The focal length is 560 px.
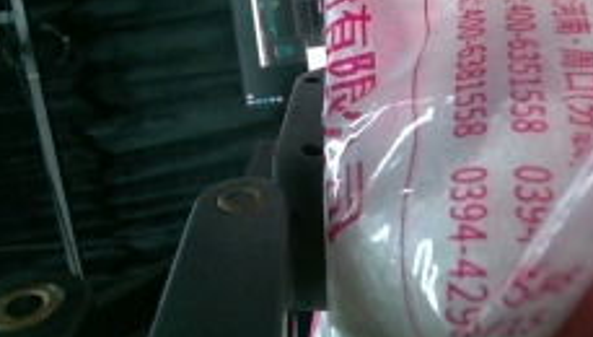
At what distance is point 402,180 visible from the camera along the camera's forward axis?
0.247 ft

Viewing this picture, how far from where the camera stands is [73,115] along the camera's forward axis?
3.566 meters

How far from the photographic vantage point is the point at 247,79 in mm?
2875

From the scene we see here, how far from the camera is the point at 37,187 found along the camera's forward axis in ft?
12.264

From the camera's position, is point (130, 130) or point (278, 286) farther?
point (130, 130)

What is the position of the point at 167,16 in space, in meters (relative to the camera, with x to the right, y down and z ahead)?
(-0.723, -0.861, 3.238)

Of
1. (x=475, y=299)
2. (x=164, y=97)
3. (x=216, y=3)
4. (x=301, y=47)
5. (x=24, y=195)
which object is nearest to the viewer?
(x=475, y=299)

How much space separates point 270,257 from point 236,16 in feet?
9.320

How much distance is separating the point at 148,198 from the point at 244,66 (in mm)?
1194

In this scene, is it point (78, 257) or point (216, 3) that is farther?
point (78, 257)

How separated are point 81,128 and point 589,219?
12.364ft

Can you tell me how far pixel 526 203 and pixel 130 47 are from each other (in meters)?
3.509

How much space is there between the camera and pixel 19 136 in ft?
11.993

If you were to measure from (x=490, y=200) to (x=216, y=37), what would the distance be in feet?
10.584

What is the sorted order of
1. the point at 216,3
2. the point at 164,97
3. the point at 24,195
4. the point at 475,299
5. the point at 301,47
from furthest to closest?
the point at 24,195 → the point at 164,97 → the point at 216,3 → the point at 301,47 → the point at 475,299

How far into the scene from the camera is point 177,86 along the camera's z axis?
3.344 m

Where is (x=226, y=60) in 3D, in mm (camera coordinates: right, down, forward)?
(-383, -606, 3191)

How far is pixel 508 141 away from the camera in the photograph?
68mm

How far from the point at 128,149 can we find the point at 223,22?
1.005 metres

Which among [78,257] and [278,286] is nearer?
[278,286]

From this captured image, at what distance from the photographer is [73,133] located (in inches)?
141.57

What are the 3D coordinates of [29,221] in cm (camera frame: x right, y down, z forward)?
(-164.7, 31.9, 381.1)

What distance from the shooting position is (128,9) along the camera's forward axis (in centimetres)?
329.4
